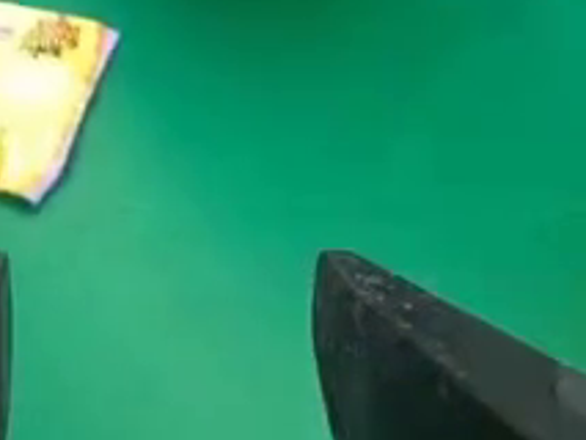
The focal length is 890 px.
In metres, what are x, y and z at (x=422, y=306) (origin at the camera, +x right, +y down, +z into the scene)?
(0.012, 0.008, 0.094)

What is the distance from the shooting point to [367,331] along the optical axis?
0.094m

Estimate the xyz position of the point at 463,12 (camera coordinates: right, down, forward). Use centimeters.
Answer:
(6.1, -7.8, 35.1)

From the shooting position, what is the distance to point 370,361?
0.094 meters

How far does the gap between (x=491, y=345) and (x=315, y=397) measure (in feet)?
0.655

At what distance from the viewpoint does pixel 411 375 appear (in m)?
0.085

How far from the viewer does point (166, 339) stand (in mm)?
284

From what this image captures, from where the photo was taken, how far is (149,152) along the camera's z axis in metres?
0.313

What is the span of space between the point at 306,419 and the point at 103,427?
0.060m

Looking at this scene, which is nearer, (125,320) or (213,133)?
(125,320)

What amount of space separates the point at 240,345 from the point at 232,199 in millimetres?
51

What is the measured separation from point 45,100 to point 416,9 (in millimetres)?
144

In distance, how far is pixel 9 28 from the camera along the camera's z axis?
0.326 meters

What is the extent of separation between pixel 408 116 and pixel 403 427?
0.814ft

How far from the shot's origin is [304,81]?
332 mm

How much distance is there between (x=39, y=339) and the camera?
0.280 m

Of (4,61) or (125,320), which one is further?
(4,61)

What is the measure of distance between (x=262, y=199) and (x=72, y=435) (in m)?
0.100

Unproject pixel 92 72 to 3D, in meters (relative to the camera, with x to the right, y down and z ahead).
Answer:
(-0.074, -0.054, 0.320)

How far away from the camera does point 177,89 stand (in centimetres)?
32.6
